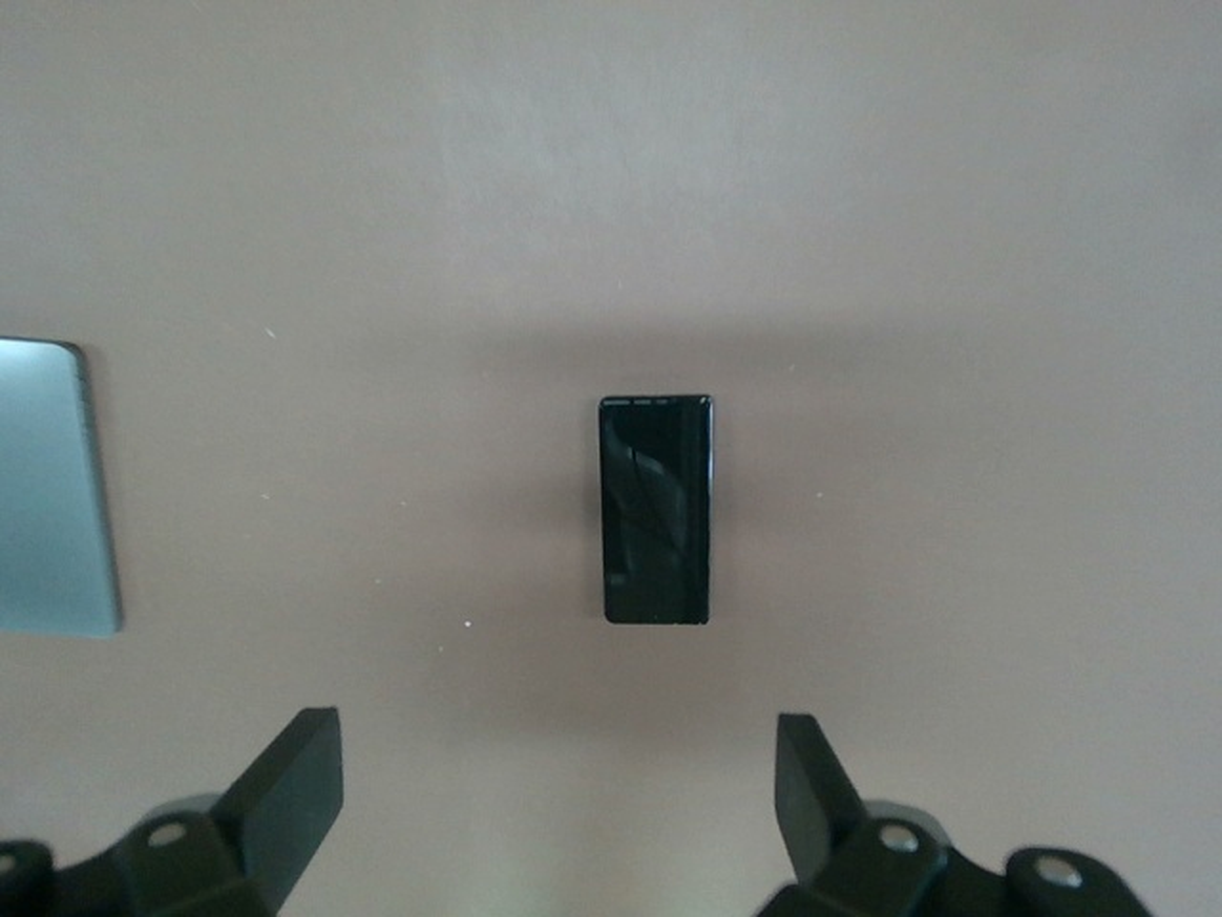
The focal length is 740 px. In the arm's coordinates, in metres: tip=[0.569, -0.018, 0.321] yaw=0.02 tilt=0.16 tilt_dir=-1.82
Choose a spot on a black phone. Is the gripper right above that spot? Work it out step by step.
Black phone: at (655, 438)
Going straight down, the gripper lands at: (613, 423)
Gap right in the picture: about 0.027 m
Gap up in the picture: about -0.010 m
Picture right, in the arm's axes = (cos(yaw), sin(yaw)) = (cos(0.02), sin(0.02)) = (1.000, 0.020)
Picture up, in the arm's axes = (-sin(yaw), cos(yaw)) = (-0.020, 1.000)
Move = gap right * picture right + gap up * picture up = 0.027 * (1.000, 0.020) + (-0.010) * (-0.020, 1.000) = (0.027, -0.009) m
Target = tip + move = (0.569, -0.018) + (0.027, -0.009) = (0.596, -0.027) m
Distance to move = sqrt(0.027^2 + (-0.009)^2) = 0.028 m
Lined up (within 0.02 m)? 0.028 >= 0.02, so no
